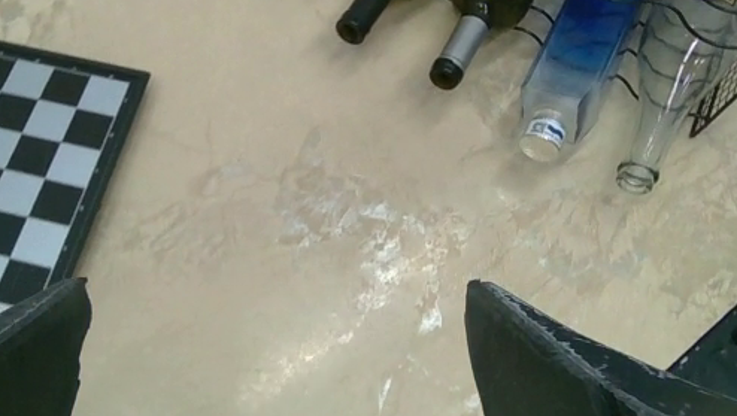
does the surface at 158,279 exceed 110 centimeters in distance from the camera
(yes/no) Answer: No
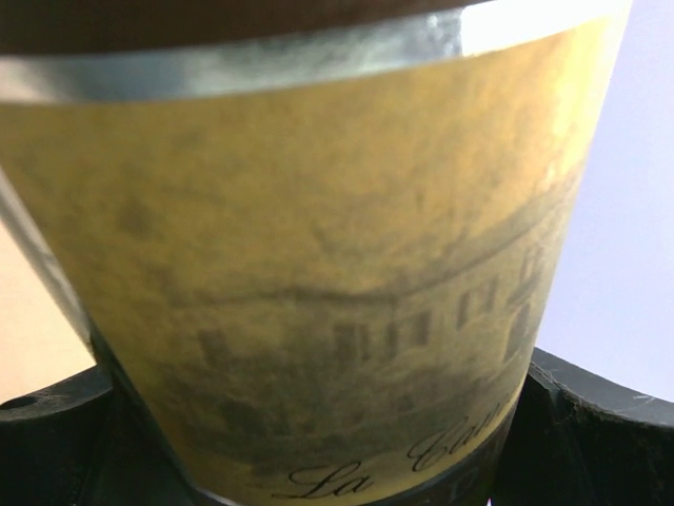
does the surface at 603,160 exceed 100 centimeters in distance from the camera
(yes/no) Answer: No
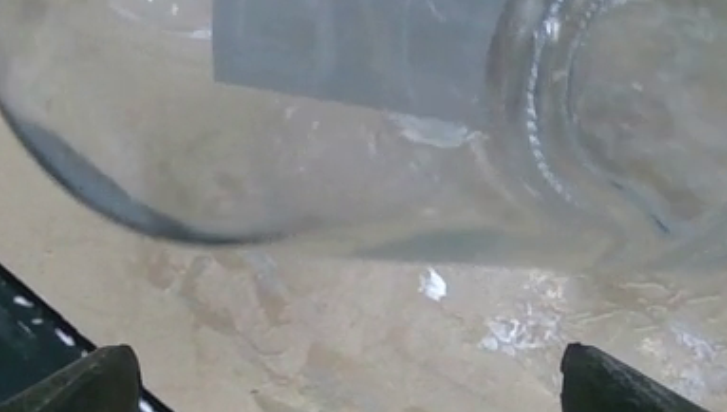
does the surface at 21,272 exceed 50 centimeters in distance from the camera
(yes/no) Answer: No
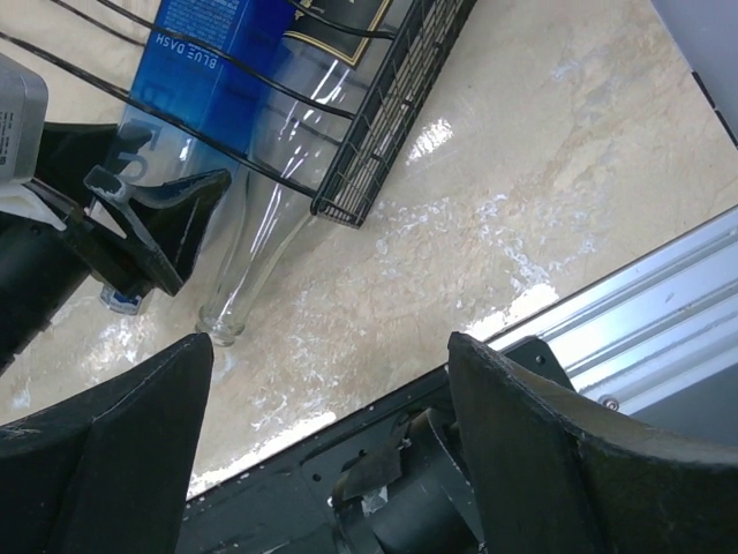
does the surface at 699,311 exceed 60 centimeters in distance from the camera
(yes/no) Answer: No
